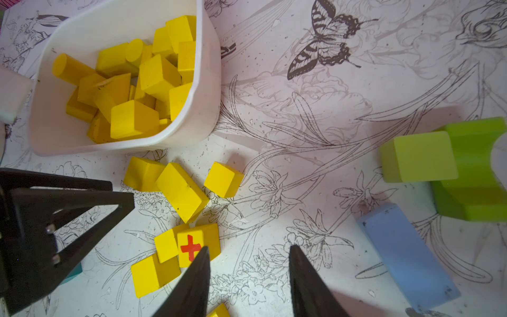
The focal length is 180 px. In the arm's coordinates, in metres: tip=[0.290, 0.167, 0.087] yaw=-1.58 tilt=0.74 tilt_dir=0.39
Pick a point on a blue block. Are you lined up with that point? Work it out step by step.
Blue block: pixel (405, 255)
Going straight down, the gripper lands at: (278, 230)
Gap right in the picture ≈ 0.092 m
Gap up in the picture ≈ -0.007 m
Picture right, in the arm's axes = (cos(yaw), sin(yaw)) = (cos(-1.58), sin(-1.58)) = (-0.009, -1.000)
Picture up, in the arm's axes = (-sin(yaw), cos(yaw)) = (1.000, -0.009)
Move = gap right * picture right + gap up * picture up = 0.092 * (-0.009, -1.000) + (-0.007) * (1.000, -0.009) = (-0.008, -0.092) m
Goal = tip + move = (0.290, 0.167) + (-0.008, -0.092) = (0.282, 0.075) m
Distance to move = sqrt((-0.008)^2 + (-0.092)^2) = 0.092 m
Lined up (within 0.02 m)? 0.092 >= 0.02, so no
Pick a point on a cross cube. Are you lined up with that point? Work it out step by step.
Cross cube: pixel (190, 245)
Going straight down, the gripper lands at: (278, 230)
Gap right in the picture ≈ -0.075 m
Gap up in the picture ≈ -0.013 m
Picture right, in the arm's axes = (cos(yaw), sin(yaw)) = (cos(-1.58), sin(-1.58)) = (-0.009, -1.000)
Picture up, in the arm's axes = (-sin(yaw), cos(yaw)) = (1.000, -0.009)
Move = gap right * picture right + gap up * picture up = -0.075 * (-0.009, -1.000) + (-0.013) * (1.000, -0.009) = (-0.012, 0.075) m
Goal = tip + move = (0.290, 0.167) + (-0.012, 0.075) = (0.278, 0.242) m
Distance to move = sqrt((-0.012)^2 + 0.075^2) = 0.076 m
Lined up (within 0.02 m)? 0.076 >= 0.02, so no
